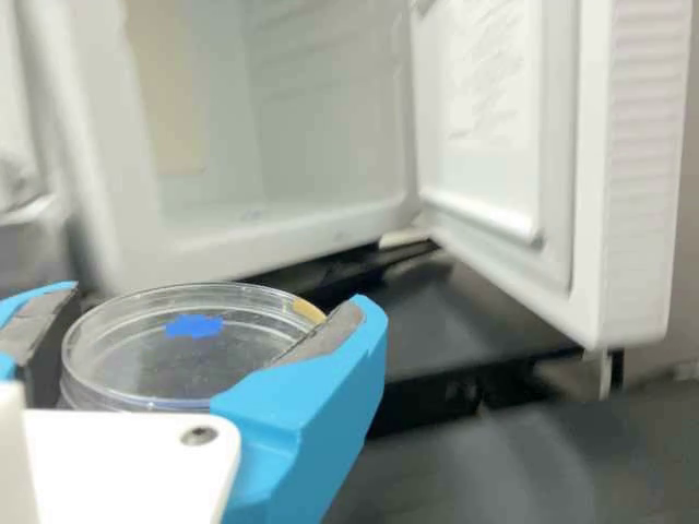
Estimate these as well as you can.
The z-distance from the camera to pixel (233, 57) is 0.636 meters.
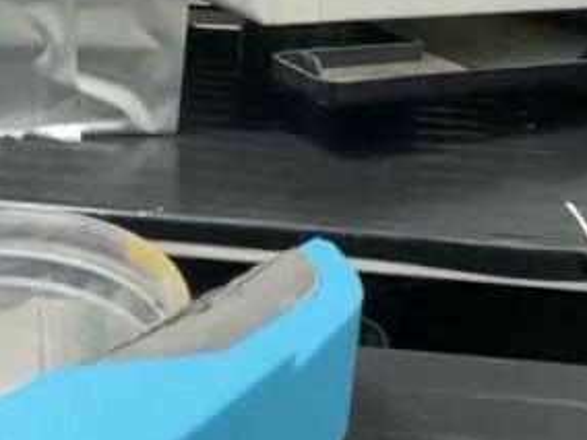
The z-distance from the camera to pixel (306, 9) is 0.341 meters.
